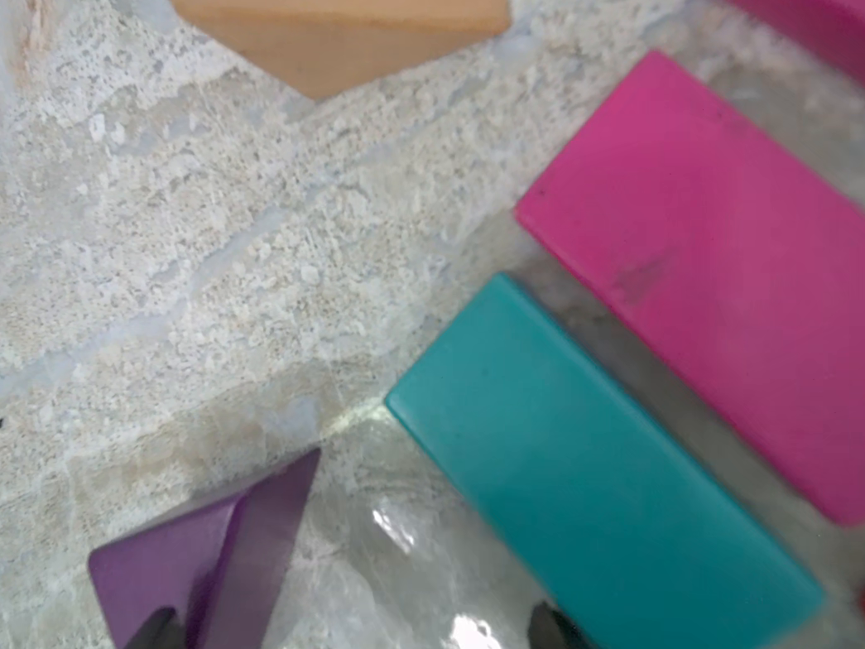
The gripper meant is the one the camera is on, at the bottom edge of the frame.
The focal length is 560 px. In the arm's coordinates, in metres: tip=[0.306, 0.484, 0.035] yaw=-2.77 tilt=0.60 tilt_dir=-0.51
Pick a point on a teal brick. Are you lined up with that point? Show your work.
Teal brick: pixel (593, 484)
Going straight down, the gripper lands at: (406, 586)
Error right in the image ≈ 0.036 m
Error up in the image ≈ 0.028 m
Image right, in the arm's axes = (cos(yaw), sin(yaw)) = (cos(-2.77), sin(-2.77)) = (-0.932, -0.363)
Image up, in the arm's axes = (-sin(yaw), cos(yaw)) = (0.363, -0.932)
Move = error right × image right + error up × image up = 0.036 × (-0.932, -0.363) + 0.028 × (0.363, -0.932) = (-0.023, -0.039) m
New position = tip + move = (0.306, 0.484) + (-0.023, -0.039) = (0.283, 0.445) m
Distance to move = √((-0.023)² + (-0.039)²) = 0.045 m
Lined up (within 0.02 m)? 0.045 ≥ 0.02, so no
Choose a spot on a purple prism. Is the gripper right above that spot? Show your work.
Purple prism: pixel (208, 570)
Going straight down, the gripper lands at: (406, 586)
Error right in the image ≈ -0.025 m
Error up in the image ≈ 0.010 m
Image right, in the arm's axes = (cos(yaw), sin(yaw)) = (cos(-2.77), sin(-2.77)) = (-0.932, -0.363)
Image up, in the arm's axes = (-sin(yaw), cos(yaw)) = (0.363, -0.932)
Move = error right × image right + error up × image up = -0.025 × (-0.932, -0.363) + 0.010 × (0.363, -0.932) = (0.027, 0.000) m
New position = tip + move = (0.306, 0.484) + (0.027, 0.000) = (0.333, 0.484) m
Distance to move = √(0.027² + 0.000²) = 0.027 m
Lined up (within 0.02 m)? 0.027 ≥ 0.02, so no
